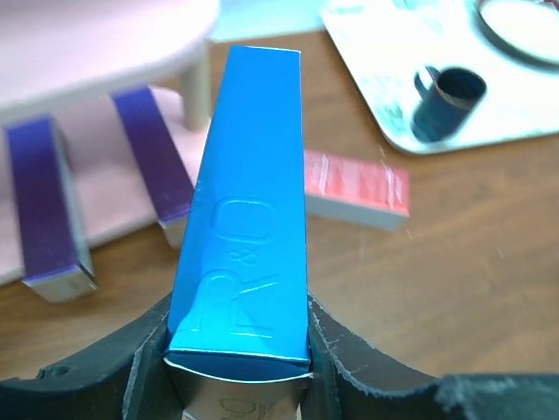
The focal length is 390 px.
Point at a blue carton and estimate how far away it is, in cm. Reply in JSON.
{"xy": [237, 358], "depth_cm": 9.9}
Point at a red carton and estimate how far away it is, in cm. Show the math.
Position in the image: (366, 194)
Edge pixels: (350, 221), (361, 161)
Span in the image = √((361 − 350)² + (221 − 161)²) = 61 px
Real span ≈ 6.8 cm
Depth = focal length × real span ÷ span in the image = 390 × 6.8 ÷ 61 = 43.5 cm
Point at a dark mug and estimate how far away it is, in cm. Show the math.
Position in the image: (454, 92)
Edge pixels: (446, 137), (451, 67)
Span in the image = √((451 − 446)² + (137 − 67)²) = 70 px
Real span ≈ 8.0 cm
Depth = focal length × real span ÷ span in the image = 390 × 8.0 ÷ 70 = 44.6 cm
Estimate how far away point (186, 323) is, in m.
0.104
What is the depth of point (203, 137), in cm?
43.7
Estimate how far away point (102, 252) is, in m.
0.390
